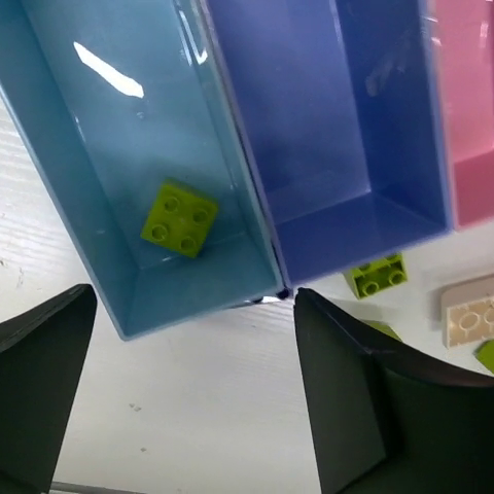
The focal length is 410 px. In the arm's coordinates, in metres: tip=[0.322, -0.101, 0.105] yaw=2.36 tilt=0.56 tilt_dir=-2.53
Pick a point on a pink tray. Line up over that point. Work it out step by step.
Pink tray: at (484, 38)
Spot straight below the gripper: (181, 241)
Offset right in the image ~ 0.157 m
Offset up in the image ~ 0.101 m
Image right, in the arm's axes = (cos(yaw), sin(yaw)) = (cos(2.36), sin(2.36)) = (-0.710, 0.704)
Image up, in the arm's axes = (-sin(yaw), cos(yaw)) = (-0.704, -0.710)
Move = offset right * image right + offset up * image up = 0.157 * (-0.710, 0.704) + 0.101 * (-0.704, -0.710) = (-0.183, 0.039) m
Target = tip + move = (0.322, -0.101) + (-0.183, 0.039) = (0.139, -0.062) m
Distance to move = sqrt((-0.183)**2 + 0.039**2) = 0.187 m
Already lined up (within 0.02 m)? 0.187 >= 0.02, so no
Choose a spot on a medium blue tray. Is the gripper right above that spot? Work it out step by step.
Medium blue tray: at (108, 82)
Spot straight below the gripper: (181, 241)
Offset right in the image ~ -0.034 m
Offset up in the image ~ 0.077 m
Image right, in the arm's axes = (cos(yaw), sin(yaw)) = (cos(2.36), sin(2.36)) = (-0.710, 0.704)
Image up, in the arm's axes = (-sin(yaw), cos(yaw)) = (-0.704, -0.710)
Move = offset right * image right + offset up * image up = -0.034 * (-0.710, 0.704) + 0.077 * (-0.704, -0.710) = (-0.030, -0.079) m
Target = tip + move = (0.322, -0.101) + (-0.030, -0.079) = (0.292, -0.180) m
Distance to move = sqrt((-0.030)**2 + (-0.079)**2) = 0.085 m
Lined up (within 0.02 m)? 0.085 >= 0.02, so no
